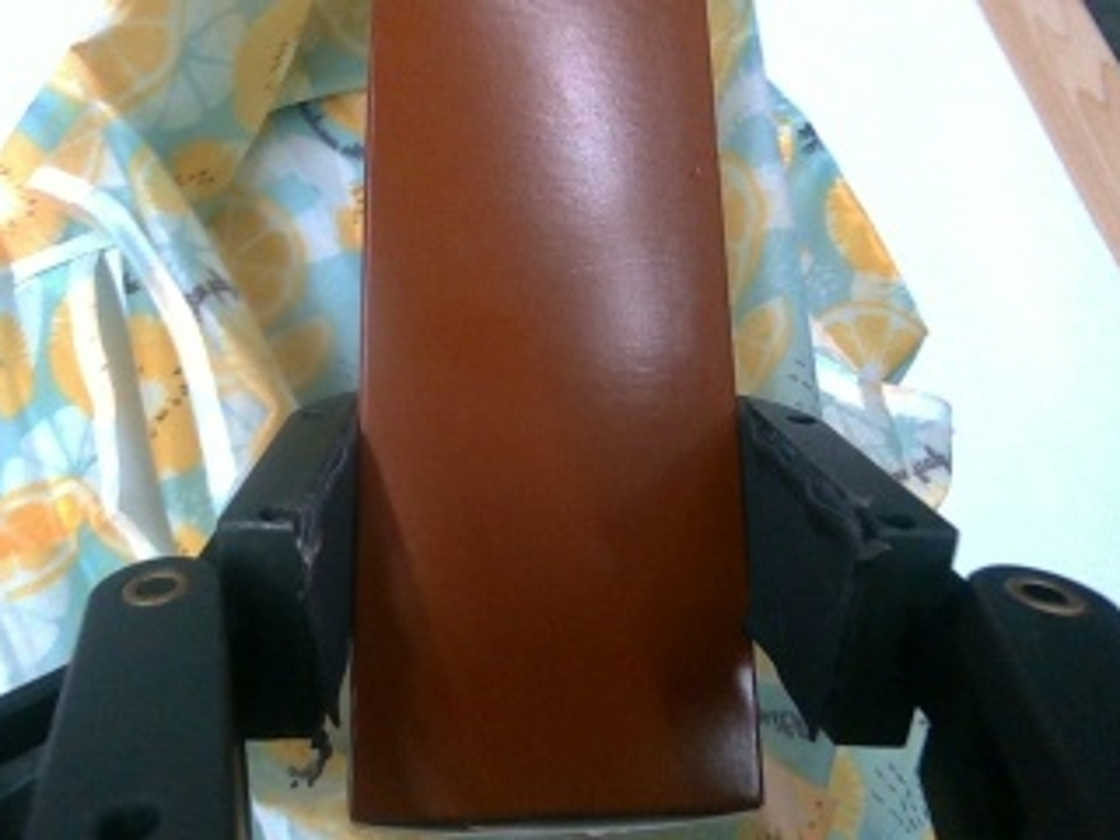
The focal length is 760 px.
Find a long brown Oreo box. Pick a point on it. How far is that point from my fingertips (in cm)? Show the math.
Where the fingertips would meet: pixel (531, 463), depth ~ 11.2 cm
Long brown Oreo box: pixel (558, 691), depth ~ 8.0 cm
Ahead = object depth - fingertip depth = 8.0 - 11.2 = -3.2 cm
Right of the fingertips ~ 0.0 cm
Down from the fingertips ~ 2.2 cm
Distance = sqrt(ahead**2 + right**2 + down**2) = sqrt((-3.2)**2 + 0.0**2 + 2.2**2) = 3.9 cm
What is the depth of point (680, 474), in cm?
8.7
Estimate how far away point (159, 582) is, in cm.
6.7
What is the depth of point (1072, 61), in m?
0.34
